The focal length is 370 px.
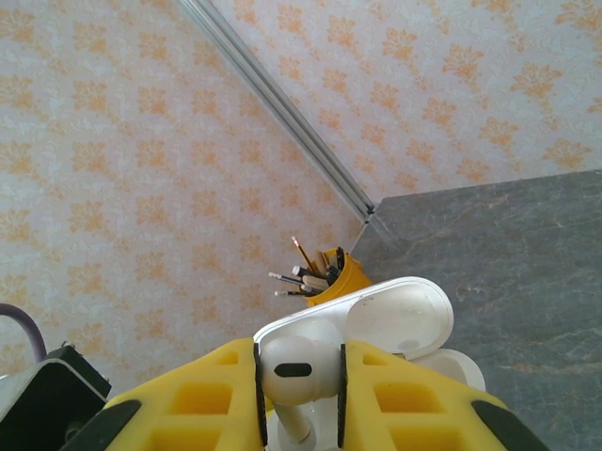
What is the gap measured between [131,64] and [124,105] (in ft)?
0.239

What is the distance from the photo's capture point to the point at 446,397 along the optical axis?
0.064 metres

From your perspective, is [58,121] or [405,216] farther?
[405,216]

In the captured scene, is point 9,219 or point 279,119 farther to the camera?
point 279,119

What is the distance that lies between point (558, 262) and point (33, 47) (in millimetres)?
776

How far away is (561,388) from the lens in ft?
1.186

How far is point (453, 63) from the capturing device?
511 millimetres

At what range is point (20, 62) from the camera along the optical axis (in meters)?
0.520

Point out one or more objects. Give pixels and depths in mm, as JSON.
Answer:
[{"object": "wallpapered walls", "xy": [113, 142], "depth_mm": 586}]

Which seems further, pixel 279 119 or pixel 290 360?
pixel 279 119

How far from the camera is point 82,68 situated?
565 millimetres

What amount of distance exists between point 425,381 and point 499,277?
49.0 centimetres

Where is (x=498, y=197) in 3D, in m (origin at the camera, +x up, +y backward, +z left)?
(0.040, -0.597, -0.316)

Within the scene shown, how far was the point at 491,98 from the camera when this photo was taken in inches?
20.42

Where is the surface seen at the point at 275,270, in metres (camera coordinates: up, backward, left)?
(-0.097, -0.751, 0.060)

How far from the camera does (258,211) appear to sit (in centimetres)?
73.4

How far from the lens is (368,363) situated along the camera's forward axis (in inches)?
3.16

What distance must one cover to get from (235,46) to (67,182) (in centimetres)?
38.7
